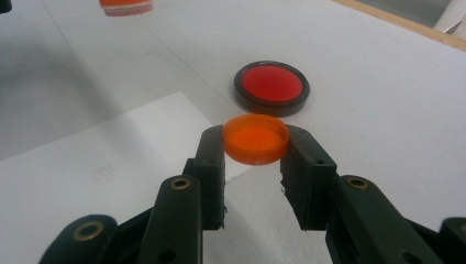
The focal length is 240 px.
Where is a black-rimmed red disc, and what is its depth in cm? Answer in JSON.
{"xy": [270, 85], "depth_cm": 21.5}
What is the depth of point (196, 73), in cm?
24.2
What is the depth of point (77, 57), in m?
0.25
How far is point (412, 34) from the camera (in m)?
0.32
